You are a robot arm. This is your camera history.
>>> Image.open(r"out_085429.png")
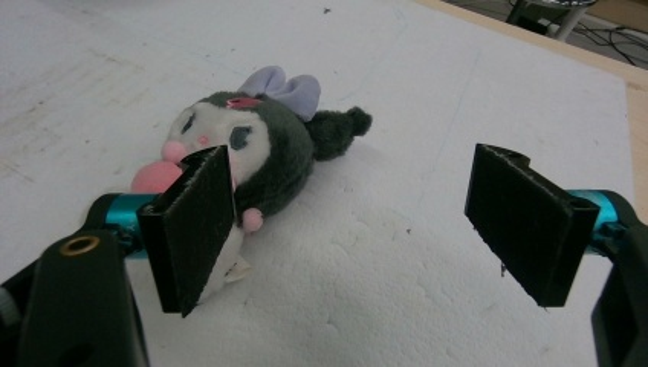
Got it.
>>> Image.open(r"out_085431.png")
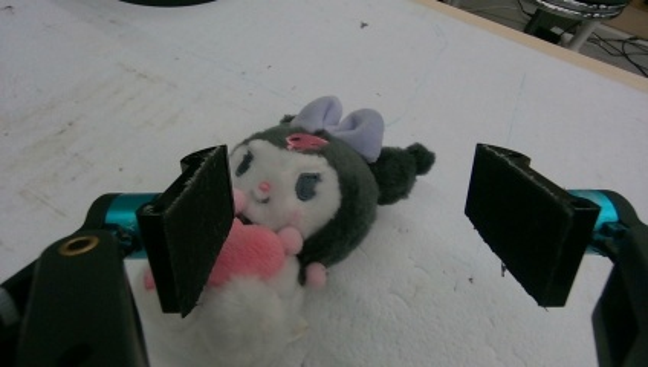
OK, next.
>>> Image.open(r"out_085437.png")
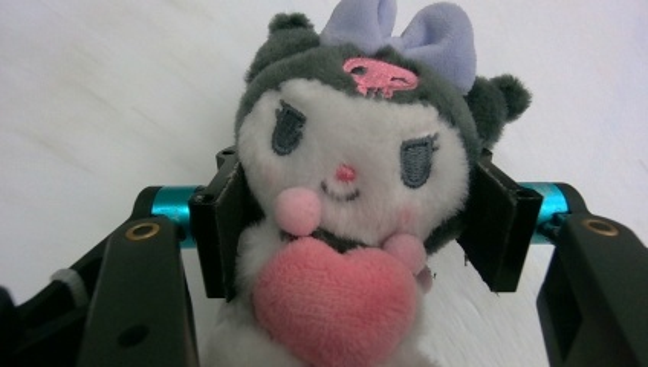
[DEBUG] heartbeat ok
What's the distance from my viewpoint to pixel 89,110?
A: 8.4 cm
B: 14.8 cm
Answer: B
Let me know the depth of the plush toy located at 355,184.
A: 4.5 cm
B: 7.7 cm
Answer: B
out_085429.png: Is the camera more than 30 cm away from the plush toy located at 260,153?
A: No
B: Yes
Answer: A
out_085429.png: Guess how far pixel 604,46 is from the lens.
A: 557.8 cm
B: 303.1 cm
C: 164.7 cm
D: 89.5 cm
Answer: C
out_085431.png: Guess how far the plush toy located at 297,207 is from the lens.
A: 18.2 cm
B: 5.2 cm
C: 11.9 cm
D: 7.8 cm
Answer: C
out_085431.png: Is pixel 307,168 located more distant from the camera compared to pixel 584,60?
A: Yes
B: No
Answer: B
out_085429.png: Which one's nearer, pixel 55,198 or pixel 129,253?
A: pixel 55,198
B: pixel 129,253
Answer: B
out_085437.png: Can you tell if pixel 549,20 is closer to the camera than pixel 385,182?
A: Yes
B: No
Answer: B
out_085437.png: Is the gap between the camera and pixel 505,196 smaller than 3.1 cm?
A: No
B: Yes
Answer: A
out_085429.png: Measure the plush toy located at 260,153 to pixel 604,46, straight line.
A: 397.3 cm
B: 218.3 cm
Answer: B
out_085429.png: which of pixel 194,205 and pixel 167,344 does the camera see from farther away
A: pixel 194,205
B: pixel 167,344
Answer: B
